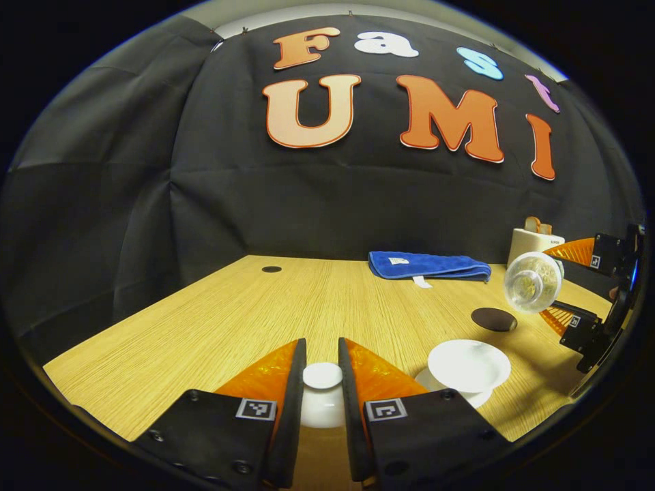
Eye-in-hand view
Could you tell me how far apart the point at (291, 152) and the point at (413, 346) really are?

Roughly 603 mm.

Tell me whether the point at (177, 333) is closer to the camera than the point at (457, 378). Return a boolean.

False

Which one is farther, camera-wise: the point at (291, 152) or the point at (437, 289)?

The point at (291, 152).

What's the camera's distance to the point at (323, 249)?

Roughly 676 mm.

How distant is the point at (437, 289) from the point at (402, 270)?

Roughly 113 mm.

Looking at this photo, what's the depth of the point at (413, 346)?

Roughly 251 mm.

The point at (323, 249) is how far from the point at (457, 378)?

Roughly 578 mm.

